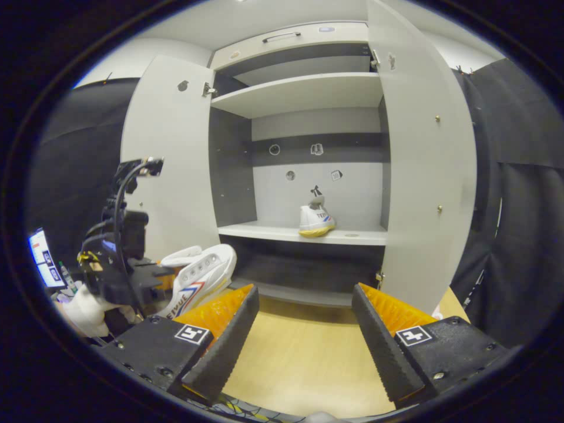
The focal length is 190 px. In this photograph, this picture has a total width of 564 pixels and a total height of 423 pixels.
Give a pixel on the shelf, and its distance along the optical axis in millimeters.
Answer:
(355, 236), 384 millimeters

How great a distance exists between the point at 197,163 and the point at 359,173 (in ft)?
1.592

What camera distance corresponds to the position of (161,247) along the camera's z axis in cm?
34.0

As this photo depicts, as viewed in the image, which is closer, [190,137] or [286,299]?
[190,137]

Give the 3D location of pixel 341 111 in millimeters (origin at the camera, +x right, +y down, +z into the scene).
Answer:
(186, -383, 524)

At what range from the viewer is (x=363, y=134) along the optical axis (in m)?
0.523

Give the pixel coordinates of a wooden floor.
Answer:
(304, 363)

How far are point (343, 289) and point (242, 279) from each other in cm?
33.6

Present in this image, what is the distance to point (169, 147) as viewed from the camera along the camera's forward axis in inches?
13.37

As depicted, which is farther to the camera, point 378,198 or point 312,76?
point 378,198

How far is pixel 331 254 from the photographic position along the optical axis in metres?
0.715

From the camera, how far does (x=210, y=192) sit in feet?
1.603

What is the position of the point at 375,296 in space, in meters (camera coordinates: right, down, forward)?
(0.066, 0.070, 0.111)

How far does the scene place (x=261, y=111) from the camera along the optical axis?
0.550 metres

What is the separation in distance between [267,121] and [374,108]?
38.3cm

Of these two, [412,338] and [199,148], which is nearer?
[412,338]

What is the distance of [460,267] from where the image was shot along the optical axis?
596mm

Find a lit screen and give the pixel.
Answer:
[40, 267]

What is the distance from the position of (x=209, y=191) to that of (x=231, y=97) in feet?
0.970

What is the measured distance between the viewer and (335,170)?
0.593 m
